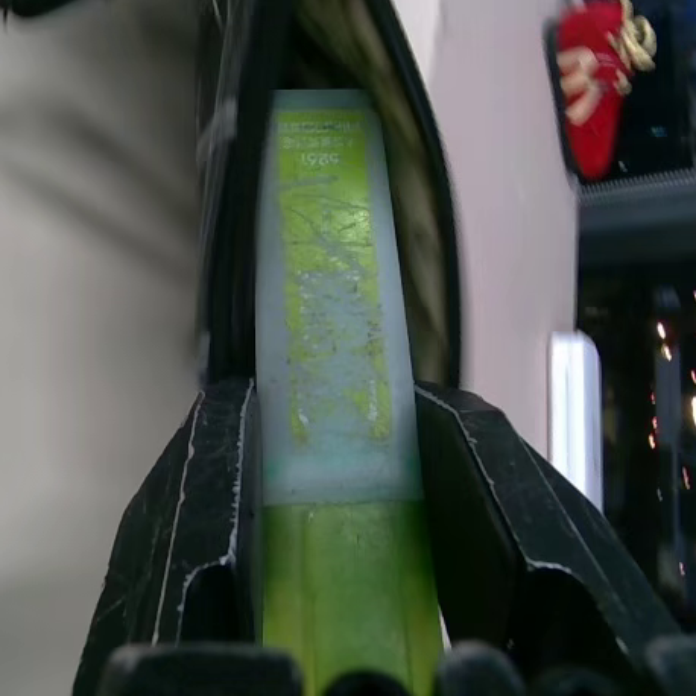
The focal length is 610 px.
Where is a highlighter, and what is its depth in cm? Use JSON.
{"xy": [329, 362], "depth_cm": 9.7}
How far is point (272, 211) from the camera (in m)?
0.106
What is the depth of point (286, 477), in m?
0.089
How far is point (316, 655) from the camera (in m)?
0.080
